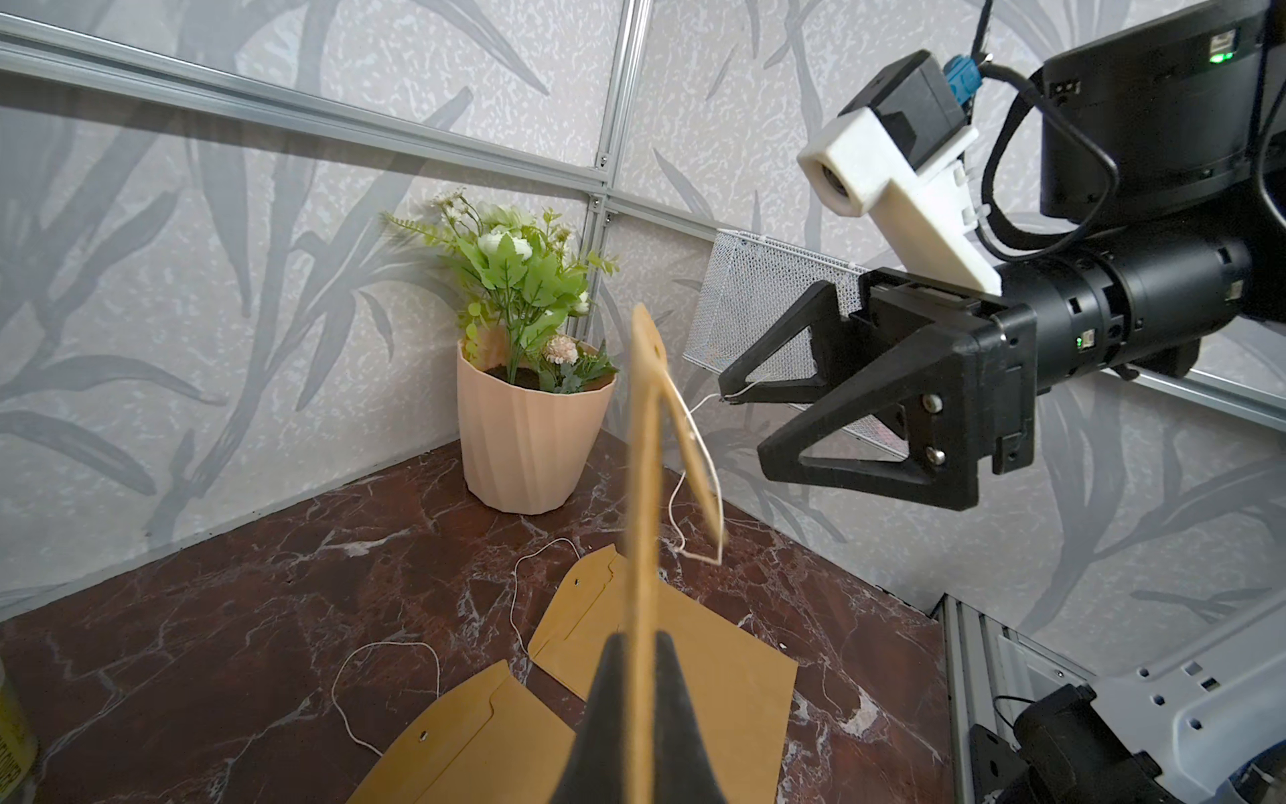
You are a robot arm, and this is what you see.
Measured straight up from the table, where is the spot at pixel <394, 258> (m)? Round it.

0.25 meters

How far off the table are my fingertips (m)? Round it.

0.32 meters

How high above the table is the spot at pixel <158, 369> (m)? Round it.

0.16 meters

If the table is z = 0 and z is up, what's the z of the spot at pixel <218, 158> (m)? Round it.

0.33 meters

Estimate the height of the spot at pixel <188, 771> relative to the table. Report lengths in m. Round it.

0.00 meters

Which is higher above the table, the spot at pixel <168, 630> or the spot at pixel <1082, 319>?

the spot at pixel <1082, 319>

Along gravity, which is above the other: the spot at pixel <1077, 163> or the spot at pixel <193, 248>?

the spot at pixel <1077, 163>

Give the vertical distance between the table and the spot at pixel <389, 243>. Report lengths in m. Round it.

0.27 meters

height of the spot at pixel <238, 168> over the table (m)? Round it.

0.32 meters

